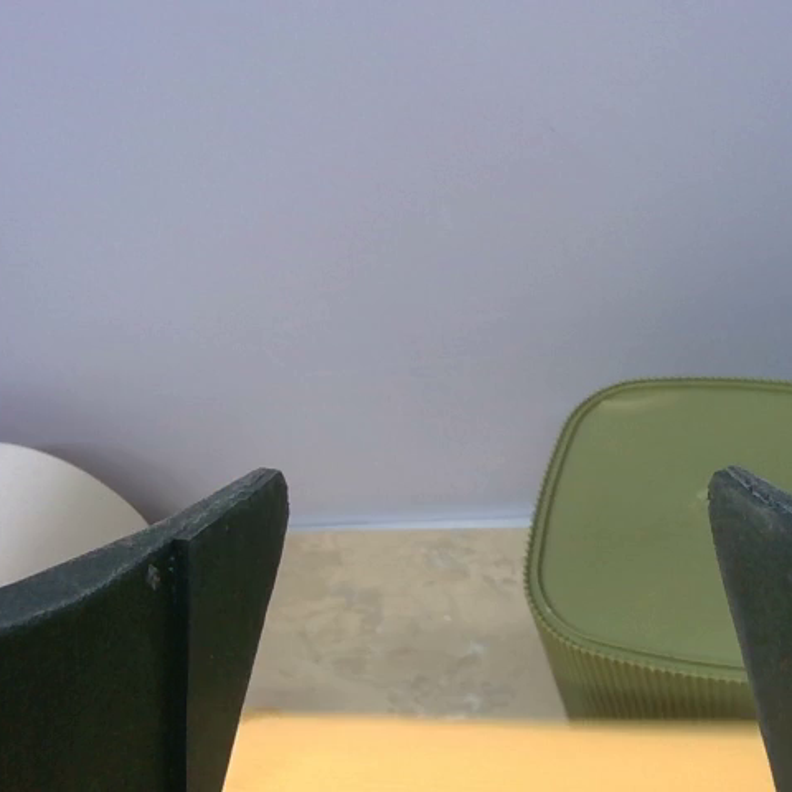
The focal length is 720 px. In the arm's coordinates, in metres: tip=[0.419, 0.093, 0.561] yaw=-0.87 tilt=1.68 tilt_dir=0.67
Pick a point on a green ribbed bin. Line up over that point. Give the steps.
Green ribbed bin: at (627, 606)
Going straight down, the gripper lands: below the picture
Error right in the picture ≈ 0.008 m
Error up in the picture ≈ 0.102 m
Picture right, in the arm's axes = (cos(yaw), sin(yaw)) = (cos(-0.87), sin(-0.87)) = (0.645, -0.764)
Picture up, in the arm's axes = (-sin(yaw), cos(yaw)) = (0.764, 0.645)
Move = error right · picture right + error up · picture up = 0.008 · (0.645, -0.764) + 0.102 · (0.764, 0.645) = (0.083, 0.060) m
Goal = tip + move = (0.419, 0.093) + (0.083, 0.060) = (0.502, 0.153) m
Distance to move = √(0.083² + 0.060²) = 0.102 m
Lined up already (within 0.02 m)? 0.102 ≥ 0.02, so no
